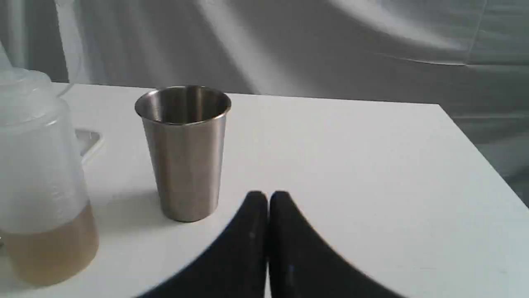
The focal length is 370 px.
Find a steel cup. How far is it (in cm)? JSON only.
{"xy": [184, 153], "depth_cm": 33.6}
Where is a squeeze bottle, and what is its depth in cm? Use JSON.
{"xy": [39, 181], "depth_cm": 27.2}
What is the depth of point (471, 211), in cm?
45.1
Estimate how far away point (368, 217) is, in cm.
42.4
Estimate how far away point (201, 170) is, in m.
0.357
